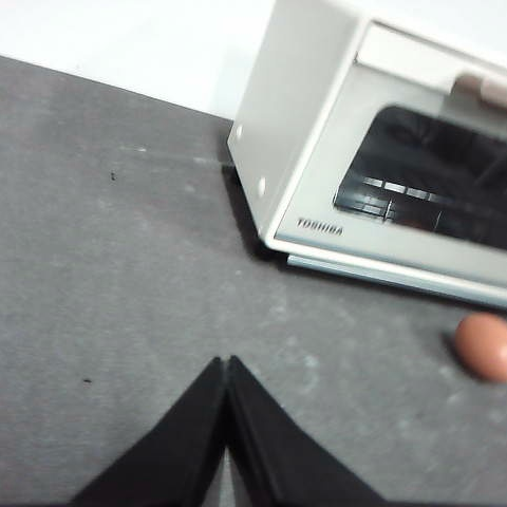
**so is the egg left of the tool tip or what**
no

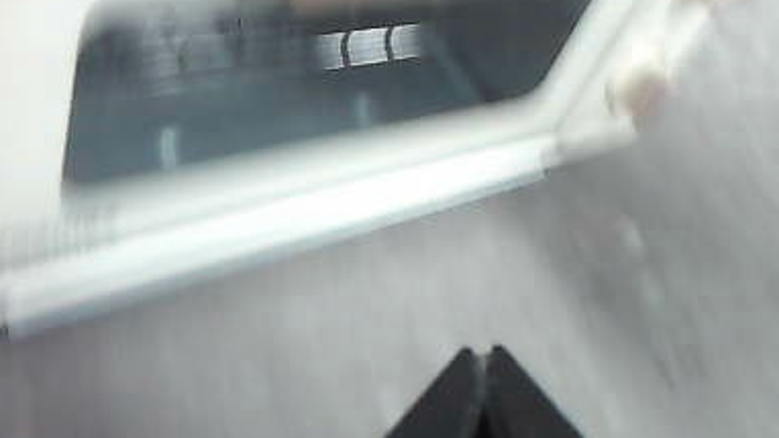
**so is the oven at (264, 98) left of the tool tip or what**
yes

